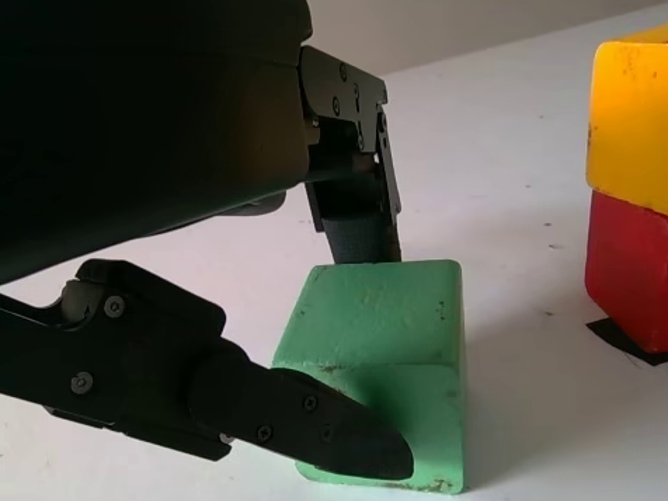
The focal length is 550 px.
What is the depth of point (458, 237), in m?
0.274
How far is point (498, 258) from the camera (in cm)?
25.0
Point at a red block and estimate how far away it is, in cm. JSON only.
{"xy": [647, 257], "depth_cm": 17.1}
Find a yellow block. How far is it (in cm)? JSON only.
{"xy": [650, 100], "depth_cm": 15.2}
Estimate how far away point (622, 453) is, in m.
0.155
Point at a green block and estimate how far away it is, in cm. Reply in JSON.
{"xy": [376, 331], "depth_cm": 13.6}
